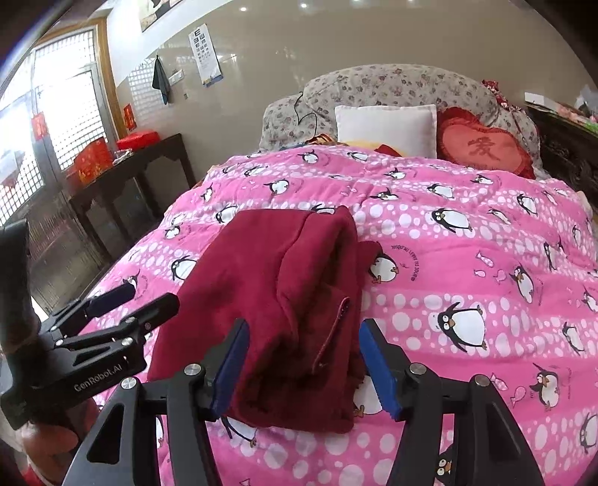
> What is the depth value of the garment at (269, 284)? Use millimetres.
Close to 191 mm.
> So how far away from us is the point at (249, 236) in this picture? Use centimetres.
It's roughly 26.2 cm from the lens.
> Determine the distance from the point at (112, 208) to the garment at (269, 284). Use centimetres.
roughly 153.7 cm
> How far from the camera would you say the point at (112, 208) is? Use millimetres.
Maybe 1090 mm.
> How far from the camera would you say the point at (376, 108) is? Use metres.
It's 0.711 m away.
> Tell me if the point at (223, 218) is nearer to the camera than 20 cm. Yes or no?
No
